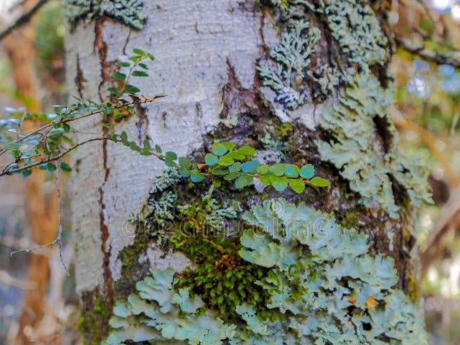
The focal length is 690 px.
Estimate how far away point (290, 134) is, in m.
0.447
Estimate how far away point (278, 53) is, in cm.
45.3
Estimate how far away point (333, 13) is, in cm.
47.3
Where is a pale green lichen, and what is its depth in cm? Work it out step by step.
Location: (366, 147)
Edges: (341, 90), (396, 216)
Size in pixels = √((396 - 341)² + (216 - 90)²) = 137 px
Actual size ≈ 9.4 cm
Depth = focal length · actual size / size in pixels = 690 · 9.4 / 137 = 47.3 cm
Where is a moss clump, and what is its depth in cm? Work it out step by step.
Location: (225, 278)
Edges: (181, 249), (278, 312)
Size in pixels = √((278 - 181)² + (312 - 249)²) = 116 px
Actual size ≈ 7.2 cm
Depth = focal length · actual size / size in pixels = 690 · 7.2 / 116 = 42.8 cm
